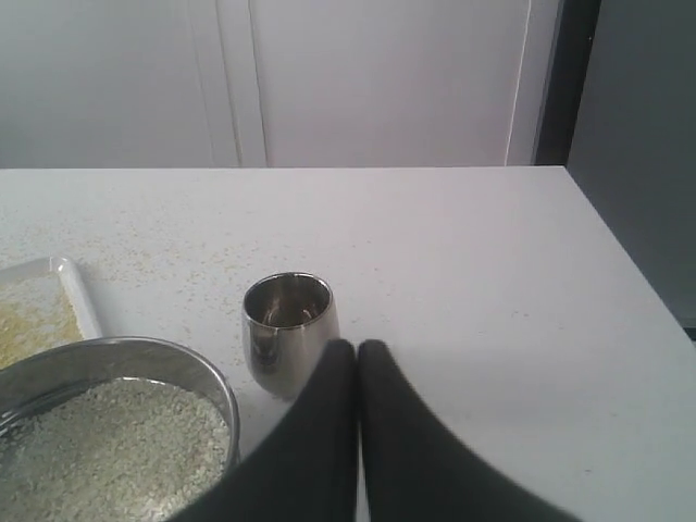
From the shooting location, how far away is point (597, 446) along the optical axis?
0.40m

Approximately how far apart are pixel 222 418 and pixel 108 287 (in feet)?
0.75

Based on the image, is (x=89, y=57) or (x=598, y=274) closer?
(x=598, y=274)

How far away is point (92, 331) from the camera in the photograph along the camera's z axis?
495 mm

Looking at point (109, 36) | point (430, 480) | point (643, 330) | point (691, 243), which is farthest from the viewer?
point (109, 36)

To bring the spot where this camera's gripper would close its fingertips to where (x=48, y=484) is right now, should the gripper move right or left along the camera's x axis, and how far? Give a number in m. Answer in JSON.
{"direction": "left", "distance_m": 0.205}

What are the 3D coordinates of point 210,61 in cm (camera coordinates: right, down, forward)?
(-25.5, -33.9, 100.7)

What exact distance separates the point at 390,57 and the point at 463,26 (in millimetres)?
138

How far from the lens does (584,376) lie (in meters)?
0.46

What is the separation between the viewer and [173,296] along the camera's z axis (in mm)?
551

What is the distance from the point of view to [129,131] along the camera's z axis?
3.542ft

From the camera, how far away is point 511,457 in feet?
1.29

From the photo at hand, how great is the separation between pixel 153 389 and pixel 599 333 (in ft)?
1.33

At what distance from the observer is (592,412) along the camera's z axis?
0.43 meters

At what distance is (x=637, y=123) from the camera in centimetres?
91.0

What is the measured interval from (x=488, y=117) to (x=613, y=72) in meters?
0.22

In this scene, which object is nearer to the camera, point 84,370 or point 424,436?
point 424,436

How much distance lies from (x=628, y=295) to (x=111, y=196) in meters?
0.65

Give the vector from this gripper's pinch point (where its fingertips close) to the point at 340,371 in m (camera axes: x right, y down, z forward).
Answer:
(-0.003, -0.011, -0.024)

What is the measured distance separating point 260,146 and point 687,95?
29.05 inches

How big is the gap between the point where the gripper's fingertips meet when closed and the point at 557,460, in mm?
335

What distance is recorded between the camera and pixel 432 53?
99.2cm

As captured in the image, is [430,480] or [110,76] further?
[110,76]

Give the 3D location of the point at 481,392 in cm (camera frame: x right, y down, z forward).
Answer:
(11.1, 12.4, 44.7)

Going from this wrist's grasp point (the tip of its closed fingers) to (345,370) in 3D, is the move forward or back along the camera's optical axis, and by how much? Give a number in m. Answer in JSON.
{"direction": "back", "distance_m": 0.024}

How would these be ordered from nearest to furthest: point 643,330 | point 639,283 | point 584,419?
point 584,419, point 643,330, point 639,283

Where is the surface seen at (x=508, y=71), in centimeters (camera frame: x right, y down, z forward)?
(30.0, -32.0, 100.3)
